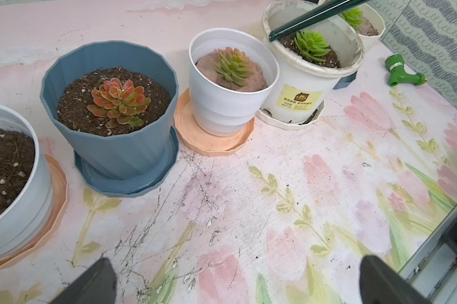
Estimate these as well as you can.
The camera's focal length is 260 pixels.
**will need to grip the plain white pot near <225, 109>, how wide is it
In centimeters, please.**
Approx. 12.4 centimeters.

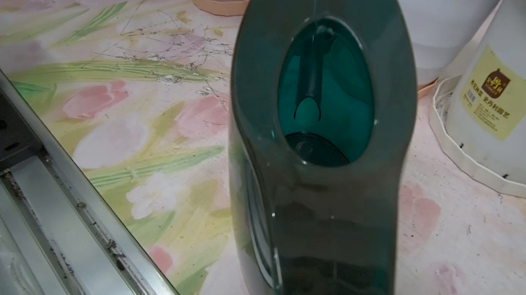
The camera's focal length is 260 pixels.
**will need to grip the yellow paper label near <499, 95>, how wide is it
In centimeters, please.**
Approx. 5.6 centimeters.

